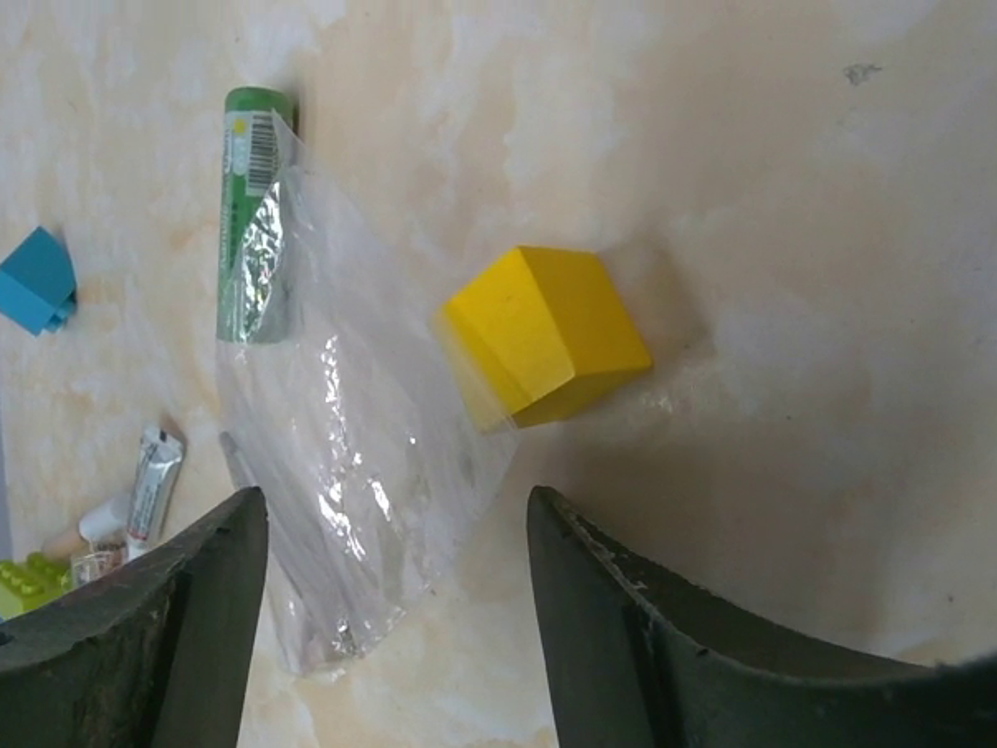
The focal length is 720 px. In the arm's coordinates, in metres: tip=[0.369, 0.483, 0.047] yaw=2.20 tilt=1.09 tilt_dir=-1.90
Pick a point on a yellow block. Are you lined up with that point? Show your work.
Yellow block: pixel (538, 318)
Where the gripper would land if it went straight down: (474, 487)
Offset right in the picture ≈ 0.038 m
Offset up in the picture ≈ 0.037 m
Picture right, in the arm's axes = (cos(yaw), sin(yaw)) = (cos(2.20), sin(2.20)) = (-0.589, 0.808)
Picture up, in the arm's axes = (-sin(yaw), cos(yaw)) = (-0.808, -0.589)
Move = offset right * picture right + offset up * picture up = 0.038 * (-0.589, 0.808) + 0.037 * (-0.808, -0.589) = (-0.052, 0.009) m
Target = tip + move = (0.369, 0.483) + (-0.052, 0.009) = (0.317, 0.492) m
Distance to move = sqrt((-0.052)^2 + 0.009^2) = 0.053 m
Lined up (within 0.02 m)? 0.053 >= 0.02, so no
